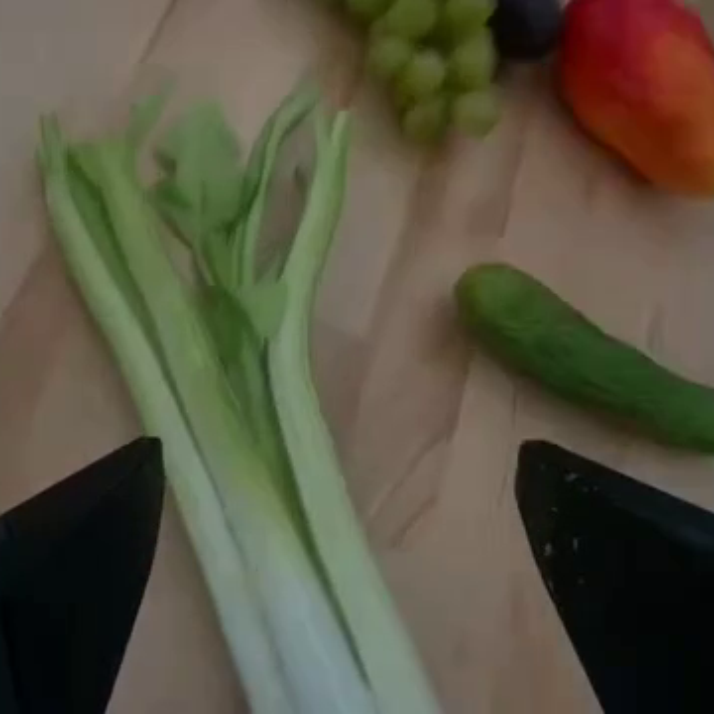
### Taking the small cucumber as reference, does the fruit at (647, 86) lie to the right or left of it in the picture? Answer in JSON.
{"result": "right"}

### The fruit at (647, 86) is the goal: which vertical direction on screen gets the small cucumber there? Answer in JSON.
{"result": "up"}

